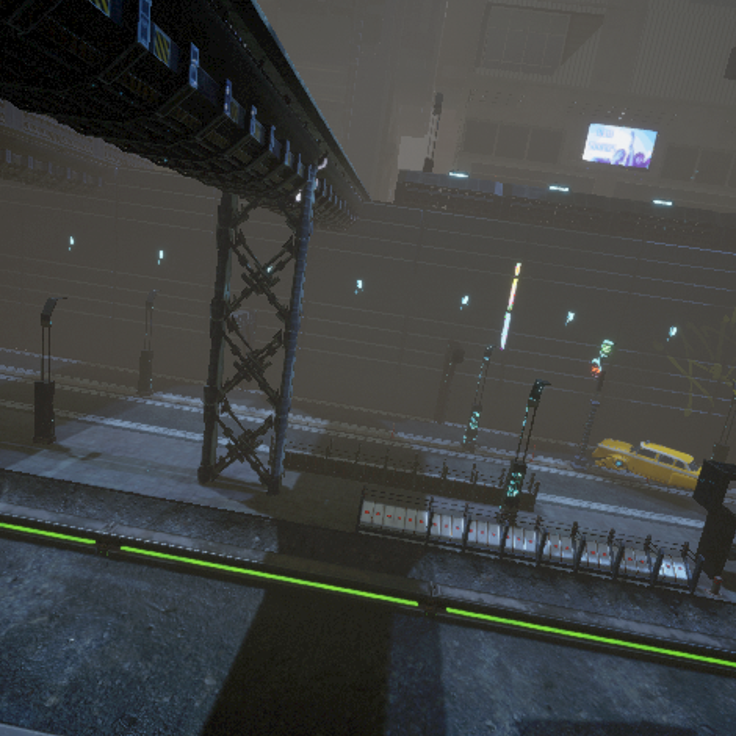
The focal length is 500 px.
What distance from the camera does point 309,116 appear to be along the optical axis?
1317 cm

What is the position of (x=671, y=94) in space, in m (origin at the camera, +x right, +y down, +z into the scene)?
(23.50, -21.20, 39.53)

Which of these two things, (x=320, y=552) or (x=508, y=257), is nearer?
(x=320, y=552)

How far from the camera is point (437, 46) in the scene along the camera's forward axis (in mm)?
46586

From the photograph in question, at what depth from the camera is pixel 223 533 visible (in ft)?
53.5

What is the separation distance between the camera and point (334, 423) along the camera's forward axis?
26952 mm

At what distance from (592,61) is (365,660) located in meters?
44.8

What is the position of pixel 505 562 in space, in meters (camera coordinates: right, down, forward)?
(4.40, 6.29, 16.09)

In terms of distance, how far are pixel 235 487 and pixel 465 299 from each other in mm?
17140

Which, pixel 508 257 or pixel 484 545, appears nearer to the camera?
pixel 484 545

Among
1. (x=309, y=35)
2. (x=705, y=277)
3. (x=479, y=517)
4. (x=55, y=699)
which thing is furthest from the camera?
(x=309, y=35)

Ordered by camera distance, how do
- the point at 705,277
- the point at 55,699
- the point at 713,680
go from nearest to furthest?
the point at 55,699 → the point at 713,680 → the point at 705,277

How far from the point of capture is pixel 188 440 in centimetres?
2176

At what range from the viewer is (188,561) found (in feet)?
49.3

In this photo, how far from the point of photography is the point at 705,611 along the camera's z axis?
15.6 m

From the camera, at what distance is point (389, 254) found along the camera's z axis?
94.5 feet

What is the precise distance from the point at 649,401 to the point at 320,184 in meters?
23.2

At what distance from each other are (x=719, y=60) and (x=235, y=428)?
4482 centimetres

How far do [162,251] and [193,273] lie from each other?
2219mm

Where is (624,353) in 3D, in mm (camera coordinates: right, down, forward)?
(14548, -827, 28701)

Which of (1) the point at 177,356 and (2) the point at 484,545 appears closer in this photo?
(2) the point at 484,545

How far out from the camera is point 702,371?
28526 mm

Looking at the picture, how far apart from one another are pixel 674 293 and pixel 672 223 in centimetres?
387
